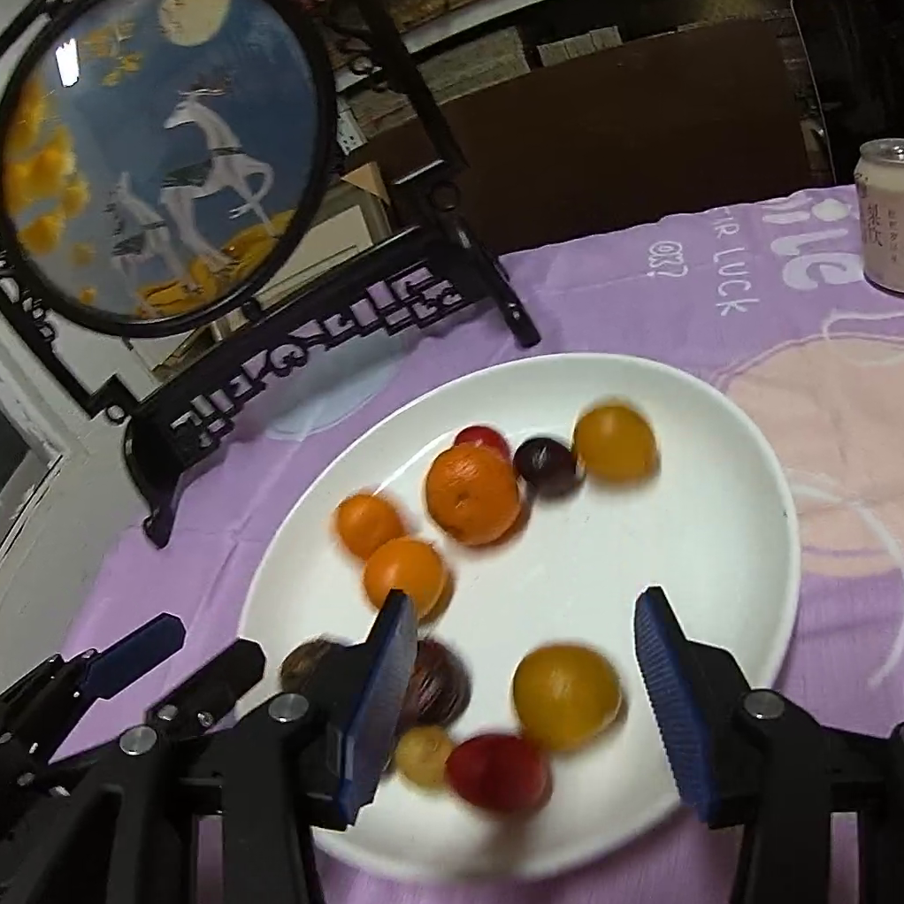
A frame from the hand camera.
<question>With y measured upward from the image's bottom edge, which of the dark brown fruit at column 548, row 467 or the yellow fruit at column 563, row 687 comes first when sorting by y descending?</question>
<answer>The dark brown fruit</answer>
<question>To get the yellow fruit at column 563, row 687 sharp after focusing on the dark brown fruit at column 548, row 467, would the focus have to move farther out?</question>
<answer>No</answer>
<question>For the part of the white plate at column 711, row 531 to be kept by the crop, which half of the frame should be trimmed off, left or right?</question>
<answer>Left</answer>
